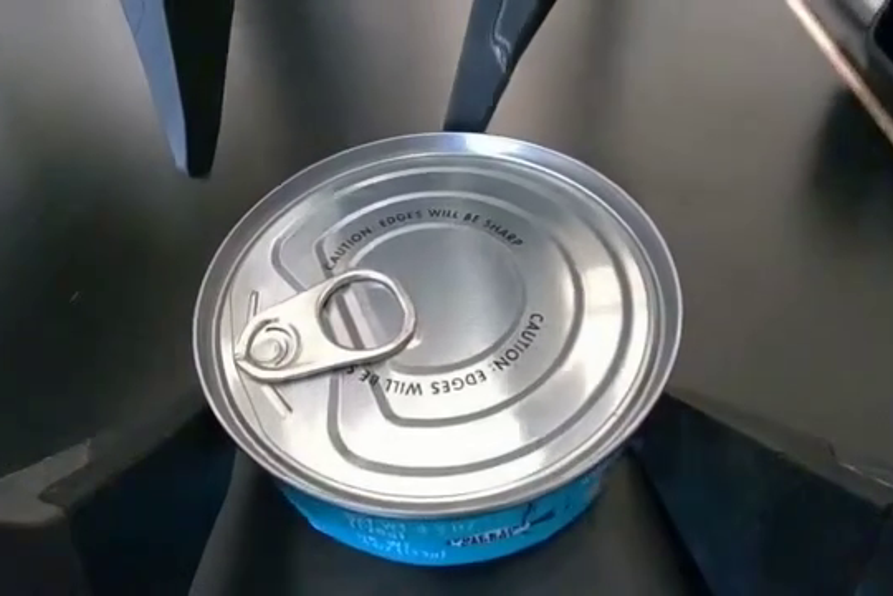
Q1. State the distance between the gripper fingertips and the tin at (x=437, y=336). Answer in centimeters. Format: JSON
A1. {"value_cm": 3.3}

